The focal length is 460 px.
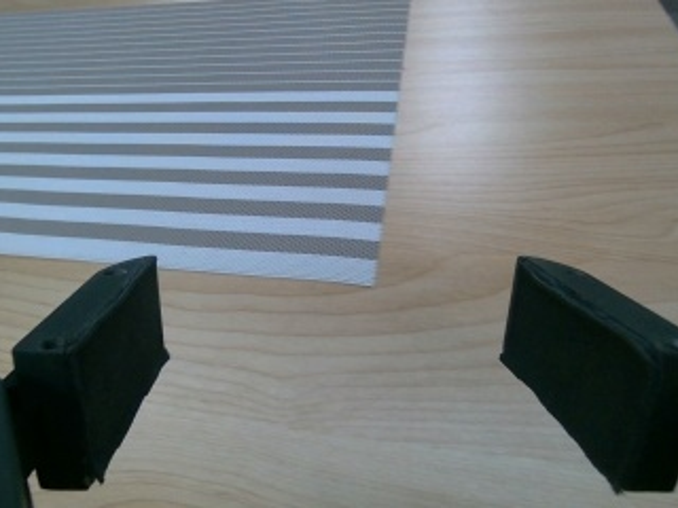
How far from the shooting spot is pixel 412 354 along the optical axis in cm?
18.5

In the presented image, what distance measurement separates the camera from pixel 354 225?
228 mm

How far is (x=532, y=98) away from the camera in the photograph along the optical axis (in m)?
0.279

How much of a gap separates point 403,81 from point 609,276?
0.563 feet

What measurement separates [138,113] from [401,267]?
0.710ft

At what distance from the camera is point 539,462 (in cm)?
15.9

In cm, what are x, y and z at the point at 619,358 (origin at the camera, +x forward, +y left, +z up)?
(7.1, -4.1, -1.5)

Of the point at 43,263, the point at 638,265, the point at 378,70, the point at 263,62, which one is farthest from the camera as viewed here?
the point at 263,62

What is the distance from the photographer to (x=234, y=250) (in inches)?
8.79

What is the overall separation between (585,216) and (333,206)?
11.7 cm

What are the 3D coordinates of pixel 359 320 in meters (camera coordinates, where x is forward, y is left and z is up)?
(0.196, -0.008, -0.028)

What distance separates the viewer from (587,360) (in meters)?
0.077

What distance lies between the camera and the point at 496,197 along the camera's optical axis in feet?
0.766

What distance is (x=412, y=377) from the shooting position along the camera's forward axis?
0.179m

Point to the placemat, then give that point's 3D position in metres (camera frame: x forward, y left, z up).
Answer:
[145, 128], at (0.293, 0.128, 0.083)

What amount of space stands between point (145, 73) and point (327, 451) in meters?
0.308

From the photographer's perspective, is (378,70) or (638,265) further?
(378,70)

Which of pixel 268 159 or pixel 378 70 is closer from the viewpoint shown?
pixel 268 159
